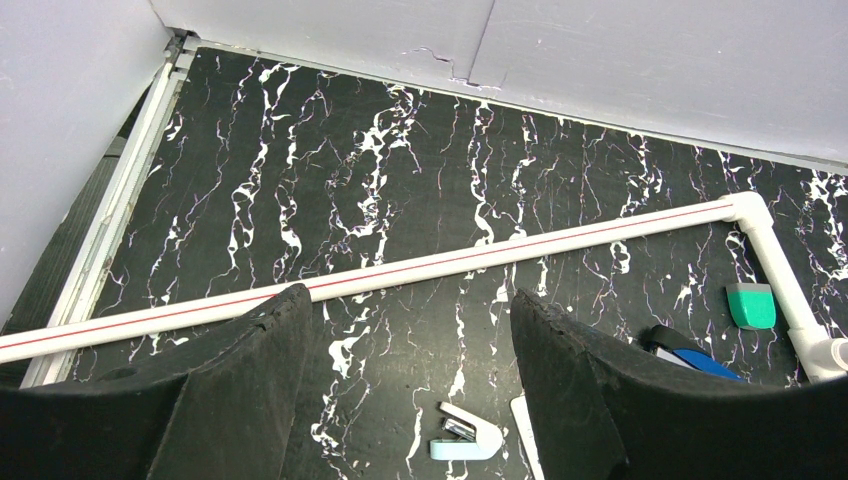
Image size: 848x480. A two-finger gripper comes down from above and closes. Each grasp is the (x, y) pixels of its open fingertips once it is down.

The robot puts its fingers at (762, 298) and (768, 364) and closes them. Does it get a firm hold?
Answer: No

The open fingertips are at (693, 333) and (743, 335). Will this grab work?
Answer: No

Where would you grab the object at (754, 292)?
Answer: [[739, 333], [749, 279]]

